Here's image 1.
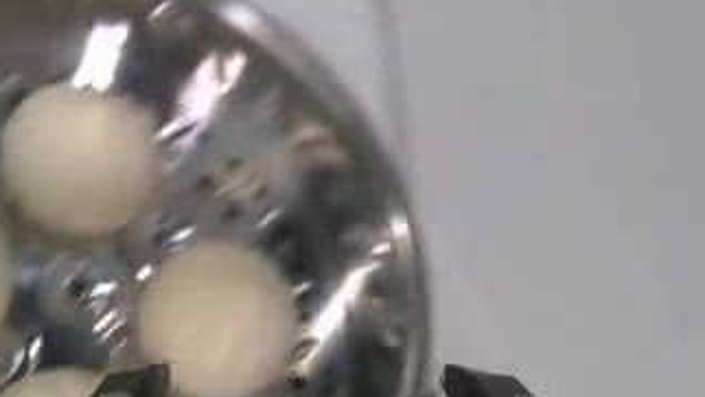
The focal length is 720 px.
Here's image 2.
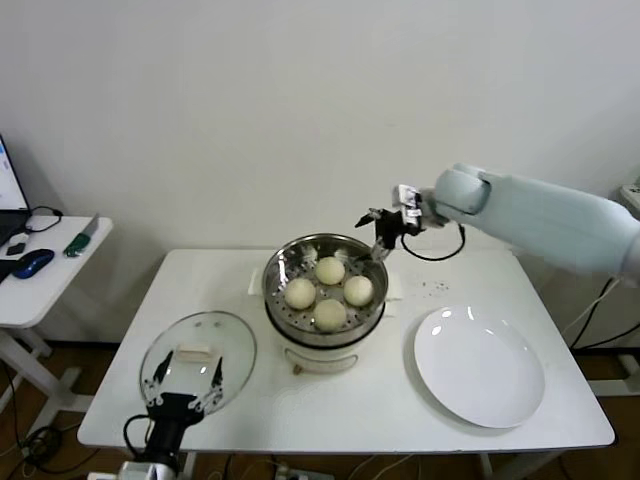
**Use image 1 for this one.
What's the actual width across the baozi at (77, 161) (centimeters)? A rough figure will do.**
It measures about 7 centimetres.

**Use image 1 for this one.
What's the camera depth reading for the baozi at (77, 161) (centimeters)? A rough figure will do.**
The baozi at (77, 161) sits about 32 centimetres away.

